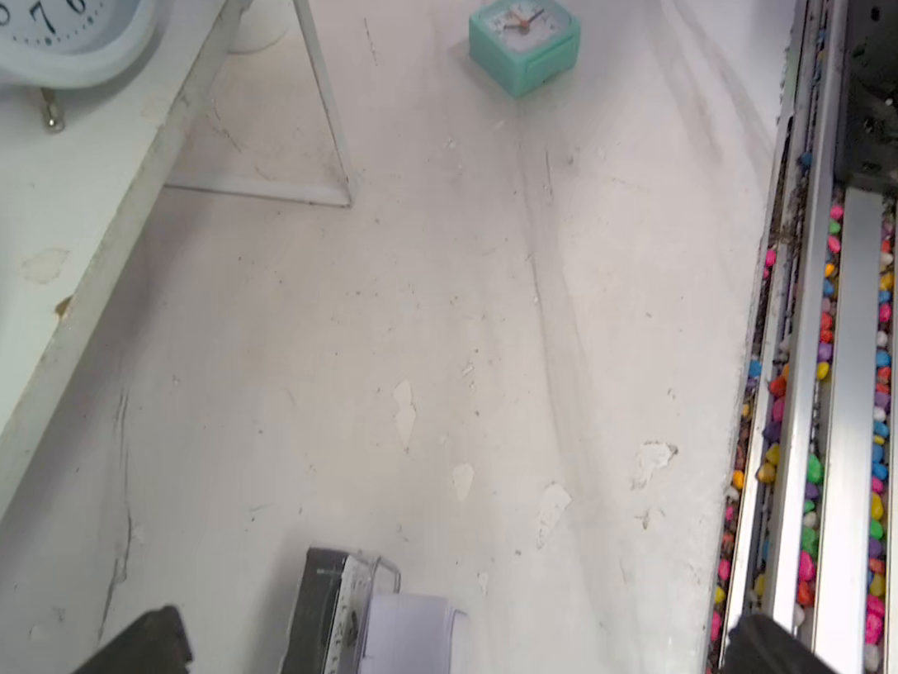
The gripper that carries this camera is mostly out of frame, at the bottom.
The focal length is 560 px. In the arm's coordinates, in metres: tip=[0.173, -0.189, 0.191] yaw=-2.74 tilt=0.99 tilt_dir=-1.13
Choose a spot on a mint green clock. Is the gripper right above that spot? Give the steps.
Mint green clock: at (522, 32)
Going straight down, the gripper lands at: (489, 662)
Gap right in the picture ≈ 0.035 m
Gap up in the picture ≈ 0.367 m
Picture right, in the arm's axes = (cos(yaw), sin(yaw)) = (cos(-2.74), sin(-2.74)) = (-0.920, -0.391)
Picture up, in the arm's axes = (-sin(yaw), cos(yaw)) = (0.391, -0.920)
Move = gap right · picture right + gap up · picture up = 0.035 · (-0.920, -0.391) + 0.367 · (0.391, -0.920) = (0.111, -0.351) m
New position = tip + move = (0.173, -0.189) + (0.111, -0.351) = (0.284, -0.540) m
Distance to move = √(0.111² + (-0.351)²) = 0.368 m
Lined up (within 0.02 m)? 0.368 ≥ 0.02, so no
